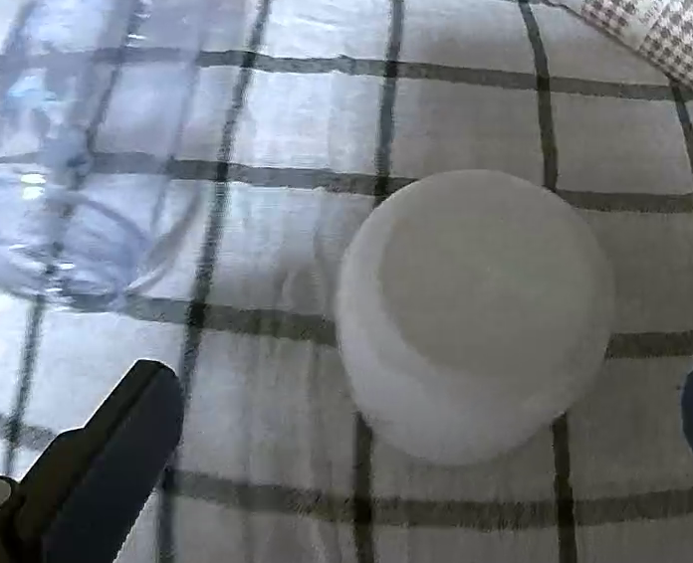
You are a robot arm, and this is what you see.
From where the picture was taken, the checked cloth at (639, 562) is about 15 cm away.
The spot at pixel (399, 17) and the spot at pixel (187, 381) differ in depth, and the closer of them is the spot at pixel (187, 381).
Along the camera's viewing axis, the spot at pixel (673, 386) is 17 cm out.
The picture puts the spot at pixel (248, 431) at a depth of 18 cm.
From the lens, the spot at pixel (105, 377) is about 19 cm away.
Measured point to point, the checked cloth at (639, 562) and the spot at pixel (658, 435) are 4 cm apart.
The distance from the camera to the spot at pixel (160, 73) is 18 cm.
